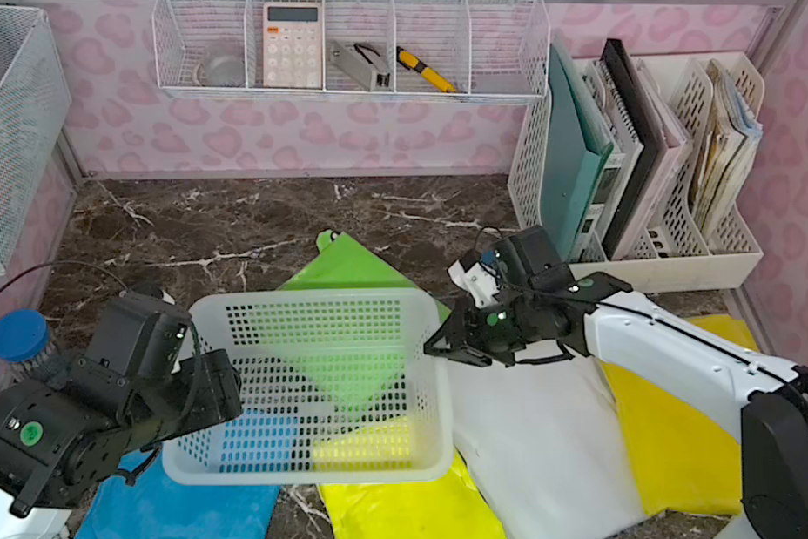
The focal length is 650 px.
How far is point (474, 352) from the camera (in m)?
0.778
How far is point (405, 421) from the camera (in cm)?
89.6
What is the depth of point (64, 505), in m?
0.437
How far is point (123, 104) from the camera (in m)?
1.161
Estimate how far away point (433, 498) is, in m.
0.833
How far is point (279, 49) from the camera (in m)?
0.971
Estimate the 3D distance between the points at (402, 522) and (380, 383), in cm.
19.1
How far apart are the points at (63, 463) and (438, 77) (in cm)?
75.2
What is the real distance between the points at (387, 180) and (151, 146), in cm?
44.8
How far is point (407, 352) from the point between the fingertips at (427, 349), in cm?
9.1
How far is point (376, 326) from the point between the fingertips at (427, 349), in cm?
10.5
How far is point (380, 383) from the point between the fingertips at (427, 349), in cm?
11.0
